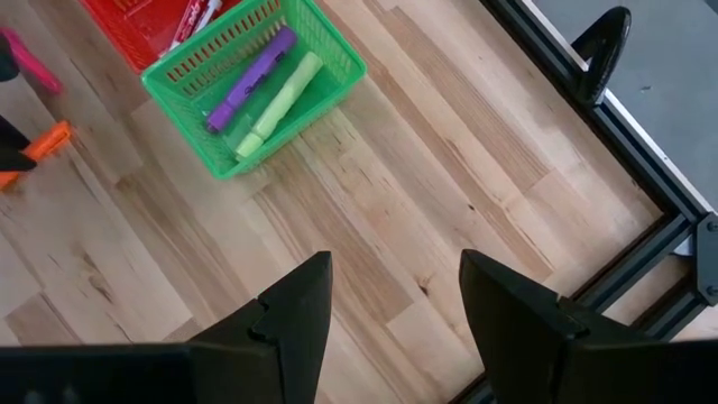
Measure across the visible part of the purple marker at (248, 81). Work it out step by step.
Physical span ≈ 12.2 cm
Edge pixels: (208, 130), (292, 30)
Span in pixels = √((292 - 208)² + (130 - 30)²) = 131 px
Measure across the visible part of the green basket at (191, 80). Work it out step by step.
Physical span ≈ 15.0 cm
Edge pixels: (182, 133), (327, 20)
Span in pixels = √((327 - 182)² + (133 - 20)²) = 184 px
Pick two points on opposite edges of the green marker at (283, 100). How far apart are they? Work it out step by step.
Physical span ≈ 11.7 cm
Edge pixels: (241, 157), (317, 56)
Span in pixels = √((317 - 241)² + (157 - 56)²) = 126 px
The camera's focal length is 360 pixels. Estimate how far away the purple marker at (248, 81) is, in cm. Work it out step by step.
Depth = focal length × physical span / span in pixels = 360 × 12.2 / 131 = 33.5 cm
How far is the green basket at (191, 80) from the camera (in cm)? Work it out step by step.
Depth = focal length × physical span / span in pixels = 360 × 15.0 / 184 = 29.3 cm
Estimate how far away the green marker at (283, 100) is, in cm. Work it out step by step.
Depth = focal length × physical span / span in pixels = 360 × 11.7 / 126 = 33.4 cm
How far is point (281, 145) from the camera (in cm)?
33.3
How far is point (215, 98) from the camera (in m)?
0.34
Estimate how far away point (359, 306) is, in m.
0.33
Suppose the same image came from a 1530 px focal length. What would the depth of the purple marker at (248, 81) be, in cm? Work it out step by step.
Depth = focal length × physical span / span in pixels = 1530 × 12.2 / 131 = 142.5 cm
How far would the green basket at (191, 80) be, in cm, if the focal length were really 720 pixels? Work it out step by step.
Depth = focal length × physical span / span in pixels = 720 × 15.0 / 184 = 58.7 cm
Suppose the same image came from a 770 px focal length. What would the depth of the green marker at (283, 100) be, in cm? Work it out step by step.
Depth = focal length × physical span / span in pixels = 770 × 11.7 / 126 = 71.5 cm
